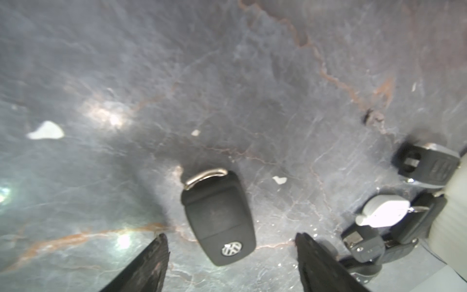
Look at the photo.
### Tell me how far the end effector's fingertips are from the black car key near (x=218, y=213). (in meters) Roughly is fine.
about 0.02 m

